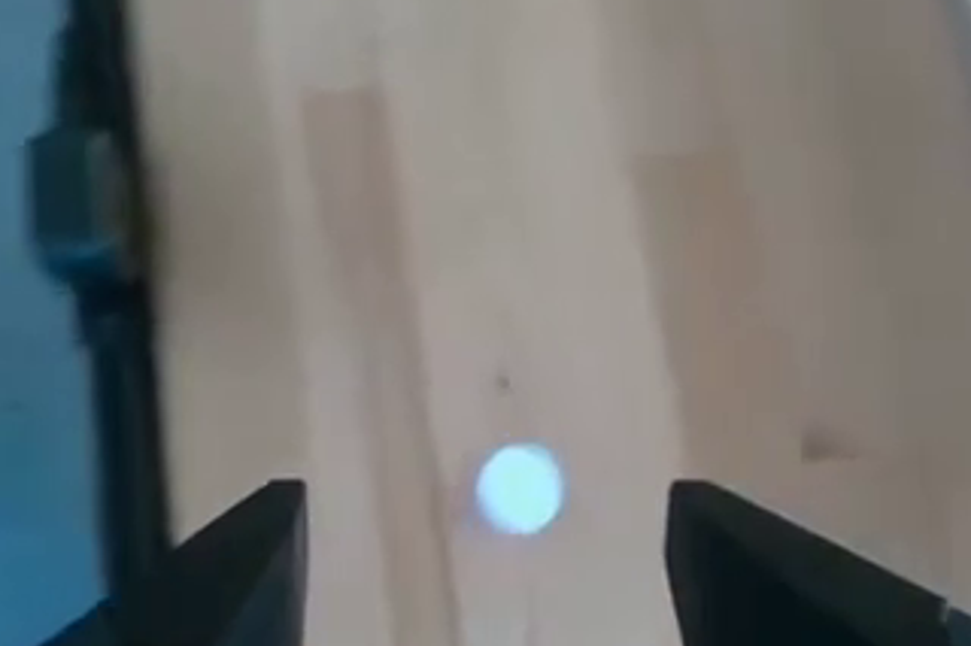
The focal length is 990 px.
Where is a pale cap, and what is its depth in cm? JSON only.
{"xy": [517, 489], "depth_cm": 30.8}
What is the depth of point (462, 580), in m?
0.359
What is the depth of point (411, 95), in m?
0.396
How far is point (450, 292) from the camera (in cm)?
38.1
